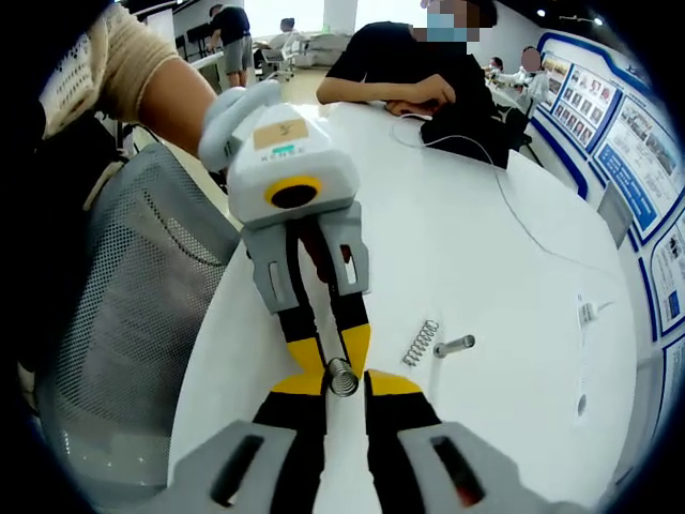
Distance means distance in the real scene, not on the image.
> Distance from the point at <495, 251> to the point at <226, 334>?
0.368 m.
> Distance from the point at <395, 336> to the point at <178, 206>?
0.268 m.
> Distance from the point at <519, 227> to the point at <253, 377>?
0.461 m.
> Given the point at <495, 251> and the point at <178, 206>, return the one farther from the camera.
The point at <495, 251>.
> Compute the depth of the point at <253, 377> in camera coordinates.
0.187 m.
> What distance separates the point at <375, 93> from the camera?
0.435 m.
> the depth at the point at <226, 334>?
0.205 m.
